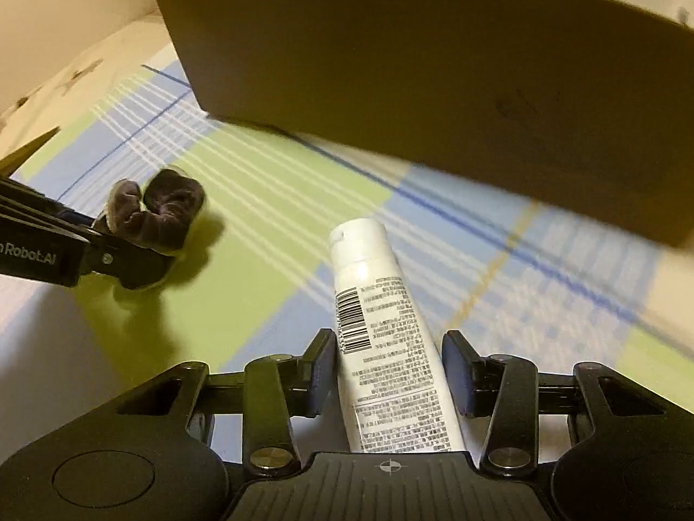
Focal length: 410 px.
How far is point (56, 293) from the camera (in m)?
0.183
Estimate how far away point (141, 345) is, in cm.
16.6
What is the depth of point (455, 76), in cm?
16.3
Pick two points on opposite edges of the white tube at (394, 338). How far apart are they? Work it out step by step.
Physical size ≈ 3.0 cm
Opposite edges: (339, 352), (427, 330)
Apparent size = √((427 − 339)² + (352 − 330)²) = 91 px
